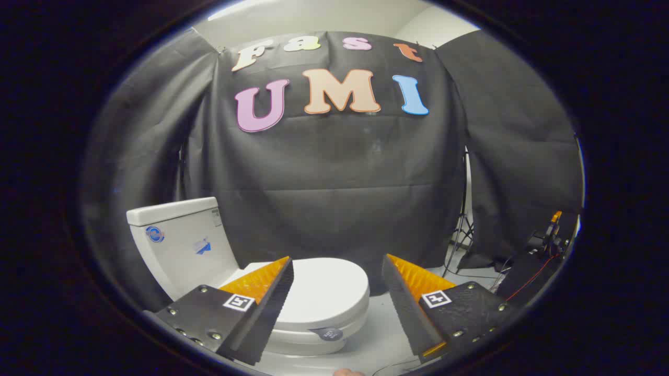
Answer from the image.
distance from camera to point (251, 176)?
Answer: 0.749 m.
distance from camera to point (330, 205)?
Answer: 0.750 m.
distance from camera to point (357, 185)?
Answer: 0.746 m.
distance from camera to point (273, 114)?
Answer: 0.725 m.
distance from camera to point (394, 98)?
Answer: 0.717 m.
